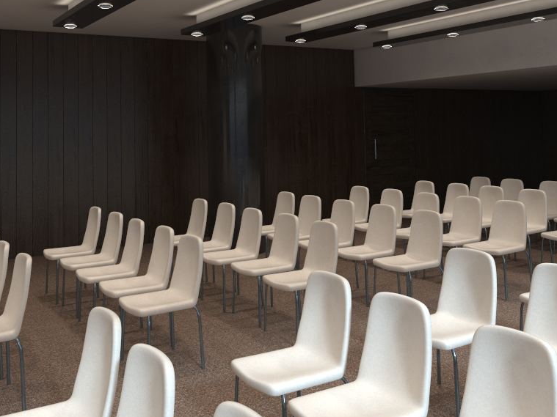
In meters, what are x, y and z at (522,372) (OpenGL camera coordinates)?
(0.91, -0.60, -2.59)

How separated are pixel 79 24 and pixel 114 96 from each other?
249 cm

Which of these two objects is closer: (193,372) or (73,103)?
(193,372)

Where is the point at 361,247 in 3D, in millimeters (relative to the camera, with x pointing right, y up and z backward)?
(843, -381, -6765)

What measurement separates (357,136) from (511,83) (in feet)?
10.1

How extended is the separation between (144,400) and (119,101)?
7.59m

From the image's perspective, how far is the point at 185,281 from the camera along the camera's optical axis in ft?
16.4

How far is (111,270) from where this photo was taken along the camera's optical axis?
5.89 m

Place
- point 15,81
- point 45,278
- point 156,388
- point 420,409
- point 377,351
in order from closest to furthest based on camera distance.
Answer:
point 156,388 < point 420,409 < point 377,351 < point 45,278 < point 15,81

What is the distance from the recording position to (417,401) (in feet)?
9.77

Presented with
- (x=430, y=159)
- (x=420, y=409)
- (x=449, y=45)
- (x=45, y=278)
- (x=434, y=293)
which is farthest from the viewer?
(x=430, y=159)

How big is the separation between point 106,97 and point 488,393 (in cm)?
782

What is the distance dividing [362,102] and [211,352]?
777 cm

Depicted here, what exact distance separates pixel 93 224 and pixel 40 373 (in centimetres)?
247

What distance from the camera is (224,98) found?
8.61 meters

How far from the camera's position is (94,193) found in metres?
9.42

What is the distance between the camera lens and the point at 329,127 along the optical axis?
11.6 meters

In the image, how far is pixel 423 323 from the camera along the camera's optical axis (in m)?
2.97

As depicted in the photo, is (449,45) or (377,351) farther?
(449,45)

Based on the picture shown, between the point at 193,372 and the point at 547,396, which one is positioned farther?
the point at 193,372

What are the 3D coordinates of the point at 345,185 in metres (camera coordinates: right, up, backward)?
(1.22, 0.42, -11.91)

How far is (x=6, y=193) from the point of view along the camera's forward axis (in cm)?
876

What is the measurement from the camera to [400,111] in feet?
41.1
